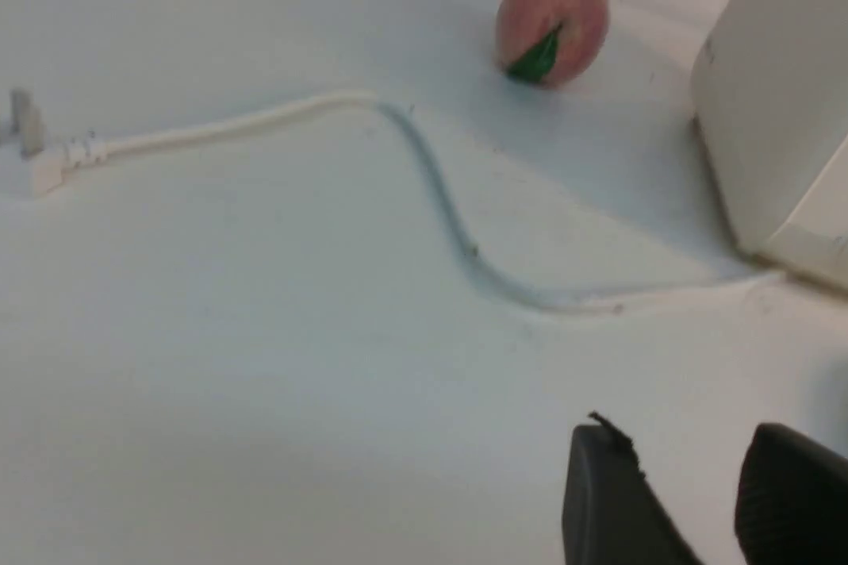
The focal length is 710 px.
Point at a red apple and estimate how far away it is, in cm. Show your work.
Position in the image: (551, 30)
Edge pixels: (496, 43), (602, 43)
Size in pixels = 602 - 496 = 106 px
Real size ~ 7.2 cm
Depth = focal length * real size / size in pixels = 710 * 7.2 / 106 = 48.2 cm
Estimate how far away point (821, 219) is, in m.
0.380
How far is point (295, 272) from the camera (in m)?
0.302
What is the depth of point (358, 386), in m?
0.271
